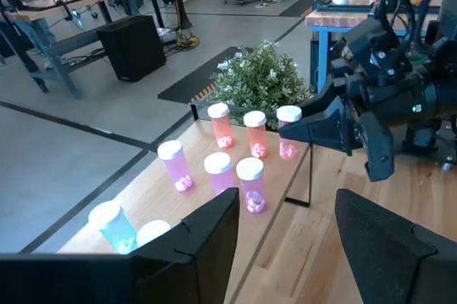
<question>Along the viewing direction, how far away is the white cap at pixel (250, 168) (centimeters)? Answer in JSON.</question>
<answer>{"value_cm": 27.0}</answer>
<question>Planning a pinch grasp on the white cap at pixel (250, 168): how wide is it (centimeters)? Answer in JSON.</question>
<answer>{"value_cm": 2.6}</answer>
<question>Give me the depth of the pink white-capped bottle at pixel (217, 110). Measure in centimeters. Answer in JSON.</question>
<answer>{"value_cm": 36.4}</answer>
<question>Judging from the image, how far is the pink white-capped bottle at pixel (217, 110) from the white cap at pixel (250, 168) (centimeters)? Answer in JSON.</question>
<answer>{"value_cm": 12.8}</answer>
